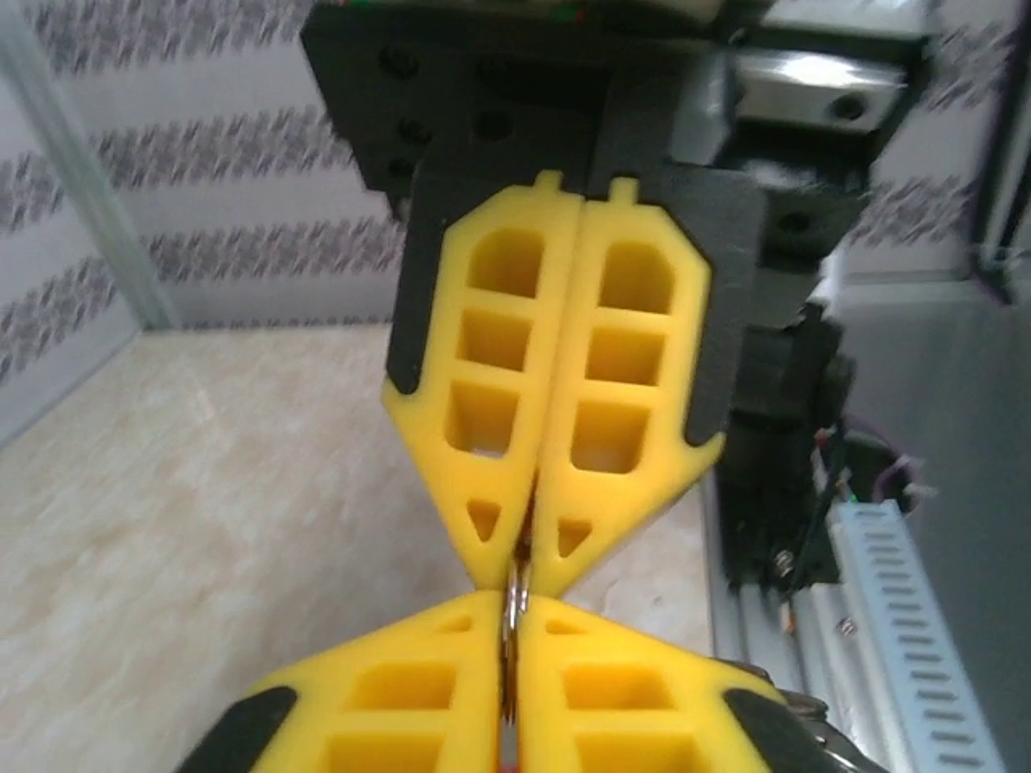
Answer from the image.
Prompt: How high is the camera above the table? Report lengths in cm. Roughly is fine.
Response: It's 36 cm up.

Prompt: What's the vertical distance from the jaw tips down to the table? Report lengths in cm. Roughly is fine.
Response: I'd estimate 27 cm.

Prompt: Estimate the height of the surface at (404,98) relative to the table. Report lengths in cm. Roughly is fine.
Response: It's 34 cm up.

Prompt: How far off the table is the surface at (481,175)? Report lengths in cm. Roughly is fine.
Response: It's 33 cm up.

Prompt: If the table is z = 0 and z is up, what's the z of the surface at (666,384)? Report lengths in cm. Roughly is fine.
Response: Its height is 30 cm.

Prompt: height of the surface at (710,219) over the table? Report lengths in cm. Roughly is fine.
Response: It's 32 cm up.

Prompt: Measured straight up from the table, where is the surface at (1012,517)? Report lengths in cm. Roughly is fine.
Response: Its height is 0 cm.

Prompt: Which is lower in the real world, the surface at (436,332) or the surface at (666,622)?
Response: It's the surface at (666,622).

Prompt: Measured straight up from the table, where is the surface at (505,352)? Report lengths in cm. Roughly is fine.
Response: Its height is 30 cm.

